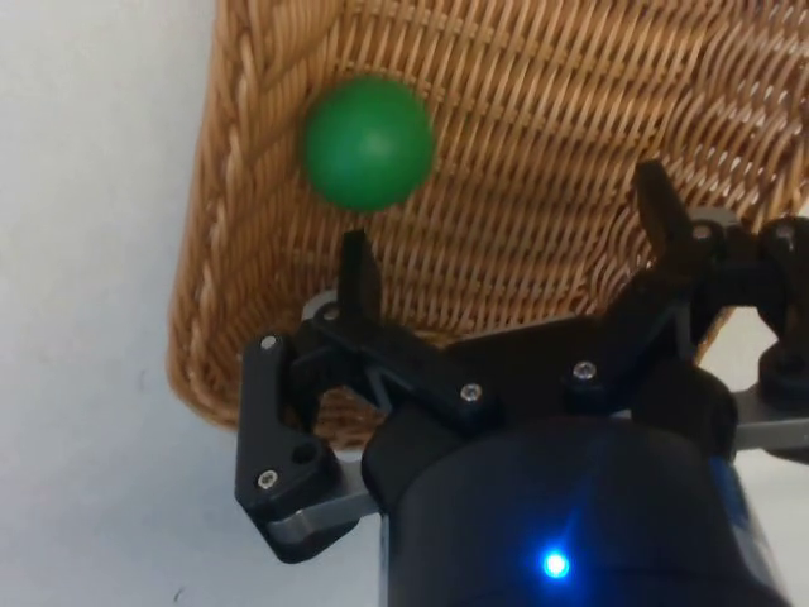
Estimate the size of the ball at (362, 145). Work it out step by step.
True size ≈ 4.8 cm
Endpoints: (303, 168), (432, 119)
Size in the image = √((432 − 303)² + (168 − 119)²) = 138 px
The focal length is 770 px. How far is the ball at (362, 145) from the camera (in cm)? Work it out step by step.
Depth = focal length × true size ÷ size in the image = 770 × 4.8 ÷ 138 = 26.8 cm
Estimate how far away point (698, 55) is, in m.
0.28
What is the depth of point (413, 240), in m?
0.31
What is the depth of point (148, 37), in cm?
26.4
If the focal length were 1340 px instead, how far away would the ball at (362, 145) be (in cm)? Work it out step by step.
Depth = focal length × true size ÷ size in the image = 1340 × 4.8 ÷ 138 = 46.6 cm
